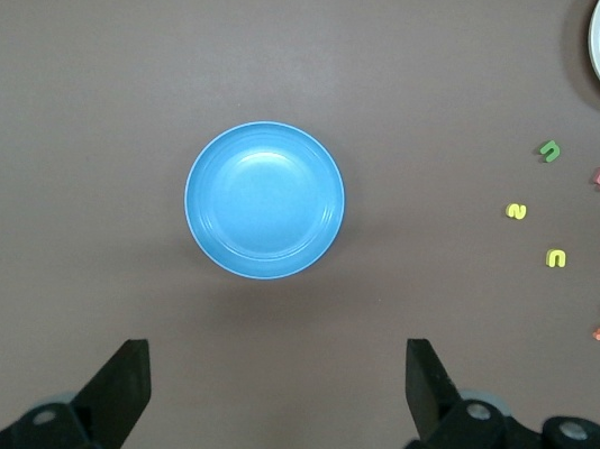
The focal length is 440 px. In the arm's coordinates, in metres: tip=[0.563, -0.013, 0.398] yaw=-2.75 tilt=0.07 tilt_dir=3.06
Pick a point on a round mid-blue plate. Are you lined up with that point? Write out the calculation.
Round mid-blue plate: pixel (264, 201)
Going straight down, the gripper lands at: (279, 196)
Gap right in the image ≈ -0.020 m
Gap up in the image ≈ -0.006 m
Image right, in the arm's axes = (cos(yaw), sin(yaw)) = (cos(-2.75), sin(-2.75)) = (-0.924, -0.382)
Image up, in the arm's axes = (-sin(yaw), cos(yaw)) = (0.382, -0.924)
Move = gap right × image right + gap up × image up = -0.020 × (-0.924, -0.382) + (-0.006) × (0.382, -0.924) = (0.016, 0.013) m
New position = tip + move = (0.563, -0.013) + (0.016, 0.013) = (0.579, 0.000) m
Distance to move = √(0.016² + 0.013²) = 0.021 m
Lined up (within 0.02 m)? 0.021 ≥ 0.02, so no
